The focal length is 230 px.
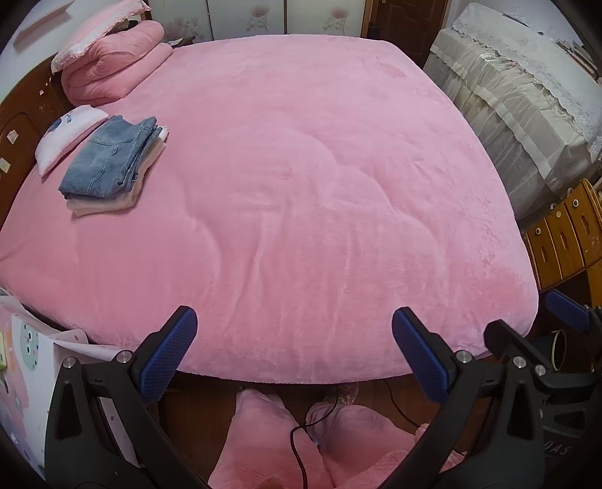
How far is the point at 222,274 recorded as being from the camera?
19.04 inches

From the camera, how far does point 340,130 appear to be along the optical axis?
0.702m

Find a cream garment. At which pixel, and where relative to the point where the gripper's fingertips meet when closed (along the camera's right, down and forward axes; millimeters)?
(113, 203), offset (-582, -155, 408)

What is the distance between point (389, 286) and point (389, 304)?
4.1 cm

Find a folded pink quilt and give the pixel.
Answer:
(113, 64)

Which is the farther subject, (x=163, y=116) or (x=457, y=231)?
(x=163, y=116)

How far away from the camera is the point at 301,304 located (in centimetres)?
45.9

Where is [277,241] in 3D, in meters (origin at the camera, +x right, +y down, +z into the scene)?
(-0.050, -0.001, 0.519)

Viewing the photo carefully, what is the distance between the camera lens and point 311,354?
1.371 feet

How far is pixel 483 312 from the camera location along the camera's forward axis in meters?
0.425

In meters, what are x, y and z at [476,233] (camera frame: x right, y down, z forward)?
(0.513, -0.024, 0.525)

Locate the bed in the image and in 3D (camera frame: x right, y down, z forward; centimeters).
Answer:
(470, 211), at (52.5, -9.5, 56.3)

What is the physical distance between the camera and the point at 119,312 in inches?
16.44

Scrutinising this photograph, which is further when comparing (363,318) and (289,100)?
(289,100)

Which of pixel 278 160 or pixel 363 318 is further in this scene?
pixel 278 160

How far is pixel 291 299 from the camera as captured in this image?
46.2cm

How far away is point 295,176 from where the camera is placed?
60.6cm

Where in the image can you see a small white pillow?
(64,135)

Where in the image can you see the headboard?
(23, 113)

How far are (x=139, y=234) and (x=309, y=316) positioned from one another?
0.488m

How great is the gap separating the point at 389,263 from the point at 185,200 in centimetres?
54.3

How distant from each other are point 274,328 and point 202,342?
16.0 cm
